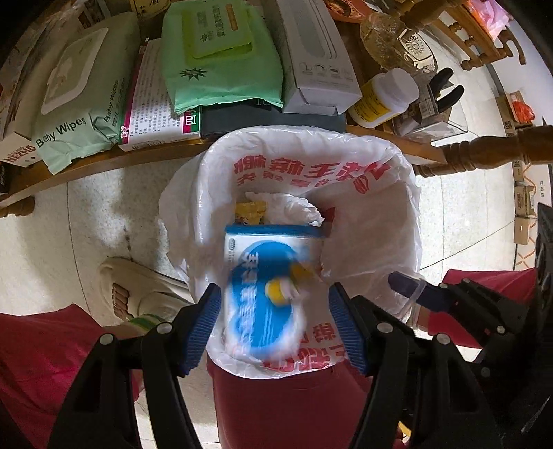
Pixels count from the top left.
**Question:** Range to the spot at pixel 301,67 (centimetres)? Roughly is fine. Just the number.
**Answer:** 14

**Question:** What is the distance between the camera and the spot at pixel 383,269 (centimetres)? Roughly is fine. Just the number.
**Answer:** 23

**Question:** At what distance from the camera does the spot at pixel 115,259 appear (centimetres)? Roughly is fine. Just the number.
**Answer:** 31

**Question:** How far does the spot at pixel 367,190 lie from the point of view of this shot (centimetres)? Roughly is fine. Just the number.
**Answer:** 25

